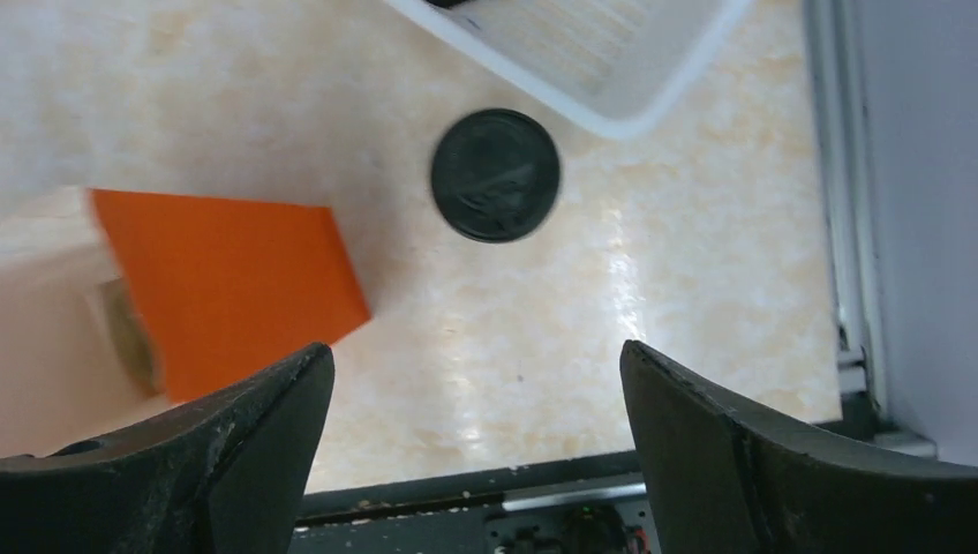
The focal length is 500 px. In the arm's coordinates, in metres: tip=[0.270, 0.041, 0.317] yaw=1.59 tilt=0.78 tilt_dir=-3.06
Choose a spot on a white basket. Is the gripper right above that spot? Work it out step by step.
White basket: pixel (606, 57)
Going straight down, the gripper lands at: (504, 273)
Gap right in the image ≈ 0.085 m
Gap up in the image ≈ 0.184 m
Image right, in the arm's axes = (cos(yaw), sin(yaw)) = (cos(1.59), sin(1.59)) = (-0.019, 1.000)
Image up, in the arm's axes = (-sin(yaw), cos(yaw)) = (-1.000, -0.019)
Move = gap right × image right + gap up × image up = 0.085 × (-0.019, 1.000) + 0.184 × (-1.000, -0.019) = (-0.186, 0.082) m
Goal = tip + move = (0.270, 0.041) + (-0.186, 0.082) = (0.084, 0.123) m
Length of the move = √((-0.186)² + 0.082²) = 0.203 m
Lined up (within 0.02 m)? 0.203 ≥ 0.02, so no
